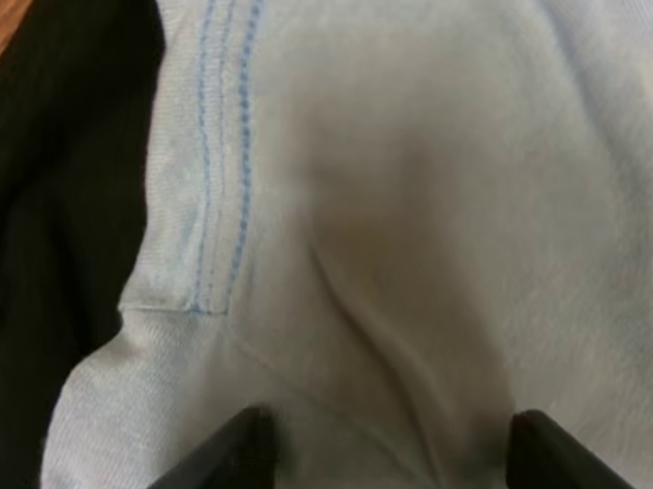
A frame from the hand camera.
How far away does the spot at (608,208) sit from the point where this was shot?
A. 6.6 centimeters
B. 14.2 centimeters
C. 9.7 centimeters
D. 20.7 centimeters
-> C.
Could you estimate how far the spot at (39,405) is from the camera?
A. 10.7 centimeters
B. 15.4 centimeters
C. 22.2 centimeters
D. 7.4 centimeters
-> A.
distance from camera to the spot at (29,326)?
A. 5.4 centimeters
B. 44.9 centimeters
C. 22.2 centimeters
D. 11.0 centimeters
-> D.
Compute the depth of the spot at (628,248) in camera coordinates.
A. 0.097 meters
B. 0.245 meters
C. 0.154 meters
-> A.
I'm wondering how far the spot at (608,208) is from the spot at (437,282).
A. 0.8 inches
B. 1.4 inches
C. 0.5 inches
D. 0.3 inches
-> B.
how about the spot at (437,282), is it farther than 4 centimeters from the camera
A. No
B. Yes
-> B.
